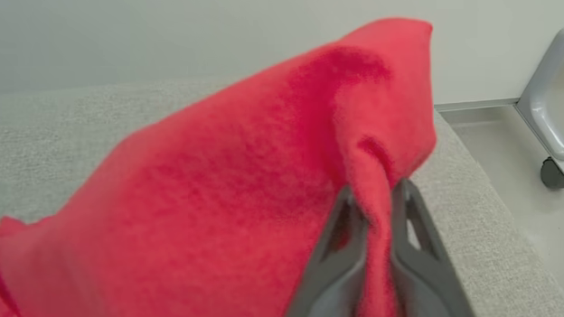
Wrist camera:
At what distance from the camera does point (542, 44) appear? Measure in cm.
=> Point (542, 44) has a depth from the camera of 74.6 centimeters.
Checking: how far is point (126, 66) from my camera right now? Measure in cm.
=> By my estimate, point (126, 66) is 61.8 centimeters from the camera.
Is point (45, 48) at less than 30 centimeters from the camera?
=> No.
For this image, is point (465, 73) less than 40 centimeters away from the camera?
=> No.
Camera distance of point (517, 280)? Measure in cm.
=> In camera coordinates, point (517, 280) has a depth of 24.0 centimeters.
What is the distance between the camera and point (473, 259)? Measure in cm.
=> Seen from the camera, point (473, 259) lies at a depth of 24.7 centimeters.
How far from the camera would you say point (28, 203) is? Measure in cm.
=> The camera is separated from point (28, 203) by 24.9 centimeters.
